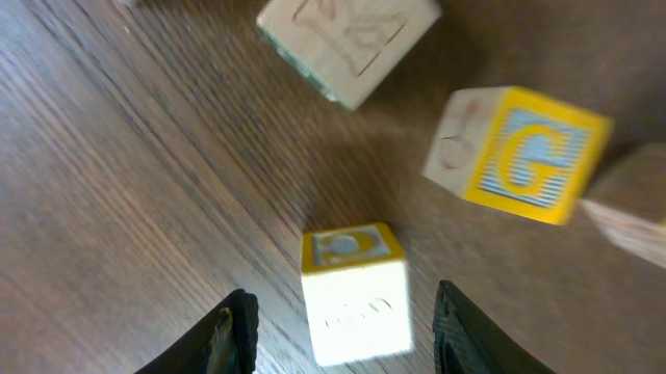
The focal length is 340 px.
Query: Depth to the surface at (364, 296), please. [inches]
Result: 3.7 inches.
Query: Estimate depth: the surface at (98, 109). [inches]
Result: 4.1 inches.
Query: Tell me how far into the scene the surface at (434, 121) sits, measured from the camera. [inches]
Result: 4.5 inches.
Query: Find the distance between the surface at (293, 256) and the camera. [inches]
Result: 4.8 inches.
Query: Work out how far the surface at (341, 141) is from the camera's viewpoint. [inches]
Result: 4.5 inches.
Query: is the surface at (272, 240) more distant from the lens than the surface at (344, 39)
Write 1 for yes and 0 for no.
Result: 1
